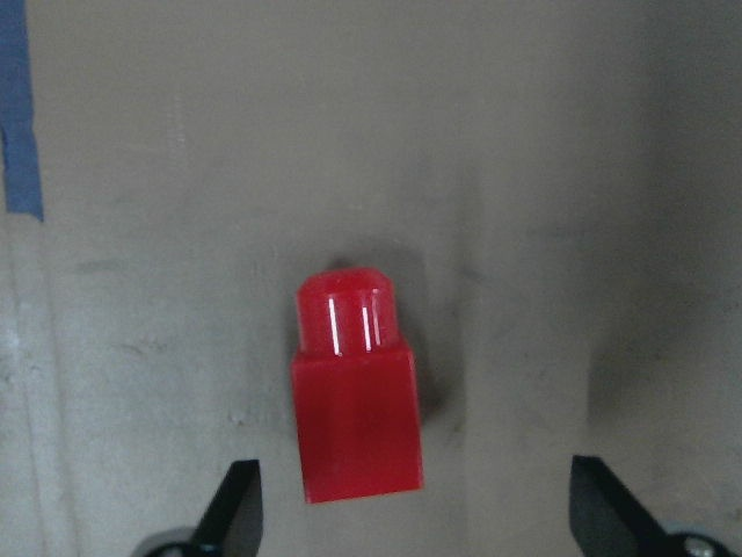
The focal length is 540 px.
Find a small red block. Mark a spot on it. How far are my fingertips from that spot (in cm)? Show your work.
Where the fingertips would meet: at (413, 474), depth ≈ 16.0 cm
Small red block: at (354, 364), depth ≈ 13.5 cm
Ahead = object depth - fingertip depth = 13.5 - 16.0 = -2.5 cm
Right of the fingertips ≈ -1.7 cm
Down from the fingertips ≈ -3.7 cm
Distance = sqrt(ahead^2 + right^2 + down^2) = sqrt((-2.5)^2 + (-1.7)^2 + (-3.7)^2) = 4.8 cm
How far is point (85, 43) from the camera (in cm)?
14.6
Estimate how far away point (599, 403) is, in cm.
17.2
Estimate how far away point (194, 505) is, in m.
0.168
